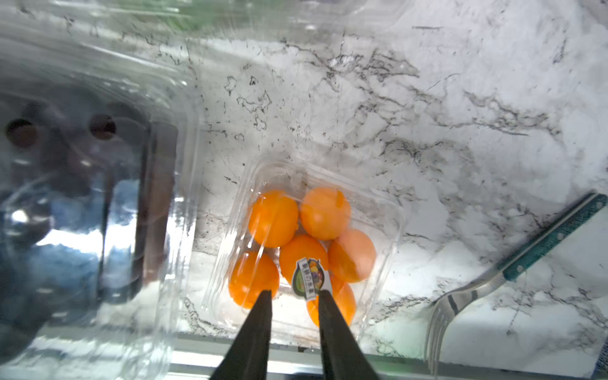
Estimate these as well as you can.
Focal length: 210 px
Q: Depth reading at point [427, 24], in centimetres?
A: 15.7
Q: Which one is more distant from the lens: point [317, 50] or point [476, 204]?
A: point [476, 204]
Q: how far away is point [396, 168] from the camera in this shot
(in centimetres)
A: 16.8
